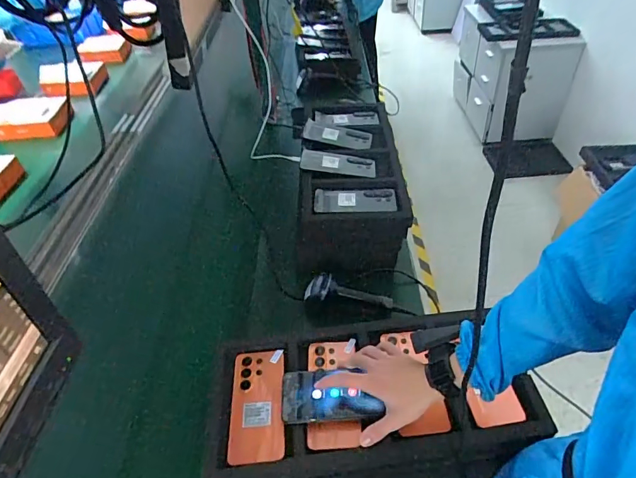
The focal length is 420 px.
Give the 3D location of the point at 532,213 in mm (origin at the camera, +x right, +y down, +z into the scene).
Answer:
(1055, -125, 1973)

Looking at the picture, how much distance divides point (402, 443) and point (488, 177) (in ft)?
6.336

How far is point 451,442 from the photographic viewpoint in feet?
1.881

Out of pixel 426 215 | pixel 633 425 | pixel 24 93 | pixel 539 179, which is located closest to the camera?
pixel 633 425

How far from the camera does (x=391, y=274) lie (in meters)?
0.898

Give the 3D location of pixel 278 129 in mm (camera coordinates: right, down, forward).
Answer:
(-127, -370, 1435)

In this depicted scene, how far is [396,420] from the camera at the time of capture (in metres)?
0.546

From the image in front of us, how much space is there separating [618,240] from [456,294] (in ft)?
5.124

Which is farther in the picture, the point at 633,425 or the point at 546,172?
the point at 546,172

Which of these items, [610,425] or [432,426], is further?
[432,426]

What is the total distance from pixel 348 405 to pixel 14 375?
1.461ft

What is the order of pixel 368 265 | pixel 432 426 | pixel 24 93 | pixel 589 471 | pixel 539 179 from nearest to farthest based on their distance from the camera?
pixel 589 471, pixel 432 426, pixel 368 265, pixel 24 93, pixel 539 179

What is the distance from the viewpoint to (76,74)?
1.828 meters

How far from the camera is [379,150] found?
100.0cm

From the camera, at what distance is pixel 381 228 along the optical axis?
85.4 cm

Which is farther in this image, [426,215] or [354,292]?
[426,215]

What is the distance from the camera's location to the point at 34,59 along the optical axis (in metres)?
1.673

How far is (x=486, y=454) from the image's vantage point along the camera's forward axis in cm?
57.6

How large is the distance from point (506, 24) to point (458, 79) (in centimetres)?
69.9

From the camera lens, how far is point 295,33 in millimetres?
1636

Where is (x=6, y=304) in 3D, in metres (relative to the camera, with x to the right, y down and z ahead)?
(-0.174, 0.037, 0.246)

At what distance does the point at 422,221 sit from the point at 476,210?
29.4 cm

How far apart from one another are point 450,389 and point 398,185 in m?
0.499
